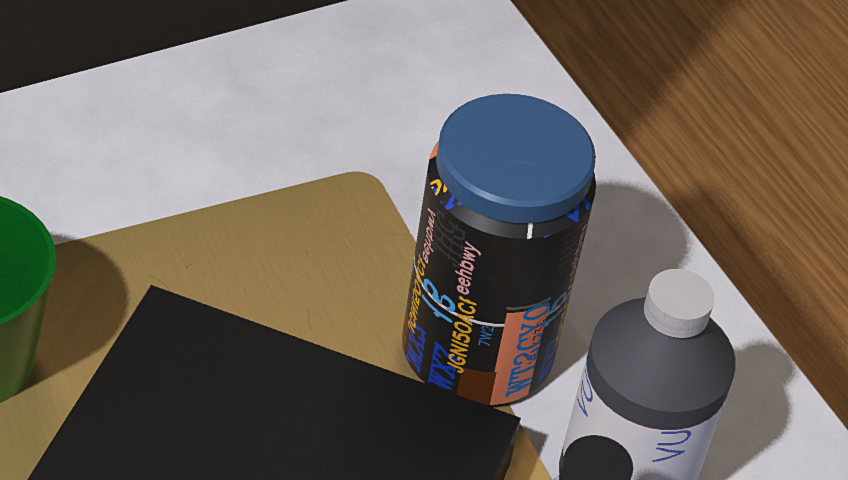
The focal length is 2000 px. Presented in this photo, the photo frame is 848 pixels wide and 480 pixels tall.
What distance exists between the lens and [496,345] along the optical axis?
3.216 feet

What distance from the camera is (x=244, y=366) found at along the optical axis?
97.3cm

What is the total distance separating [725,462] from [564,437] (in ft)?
0.272

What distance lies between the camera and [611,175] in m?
1.145

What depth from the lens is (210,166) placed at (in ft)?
3.662

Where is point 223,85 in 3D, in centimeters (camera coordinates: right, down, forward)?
(-11.7, -9.0, 116.1)

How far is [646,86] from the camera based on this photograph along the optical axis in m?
2.240

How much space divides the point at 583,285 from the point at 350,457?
20.3cm

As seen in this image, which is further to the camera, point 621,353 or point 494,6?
point 494,6

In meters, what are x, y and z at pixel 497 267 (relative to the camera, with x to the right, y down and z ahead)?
(0.035, 0.013, 0.938)

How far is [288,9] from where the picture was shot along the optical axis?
1344mm

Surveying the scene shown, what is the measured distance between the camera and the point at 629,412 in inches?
36.09

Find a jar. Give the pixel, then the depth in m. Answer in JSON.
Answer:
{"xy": [498, 246], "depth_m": 0.927}

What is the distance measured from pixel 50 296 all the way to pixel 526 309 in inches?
10.10

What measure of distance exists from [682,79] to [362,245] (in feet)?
4.019

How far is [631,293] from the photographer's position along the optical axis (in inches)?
42.75

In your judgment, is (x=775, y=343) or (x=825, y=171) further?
(x=825, y=171)

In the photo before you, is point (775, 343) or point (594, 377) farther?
point (775, 343)
